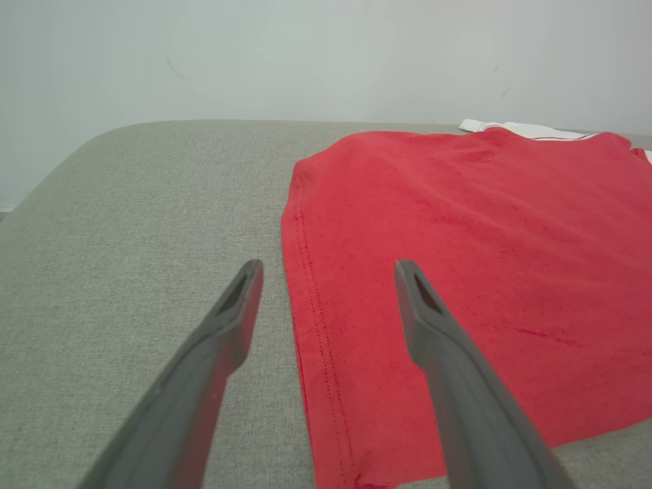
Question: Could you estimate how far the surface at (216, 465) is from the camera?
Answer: 15.5 cm.

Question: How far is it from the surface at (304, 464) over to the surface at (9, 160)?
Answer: 81.2 cm.

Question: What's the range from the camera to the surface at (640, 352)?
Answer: 19.1 cm.

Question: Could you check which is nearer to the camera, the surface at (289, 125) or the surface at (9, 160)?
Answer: The surface at (289, 125).

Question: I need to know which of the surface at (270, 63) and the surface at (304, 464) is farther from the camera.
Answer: The surface at (270, 63).

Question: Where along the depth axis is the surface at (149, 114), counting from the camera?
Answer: 56.8 cm.

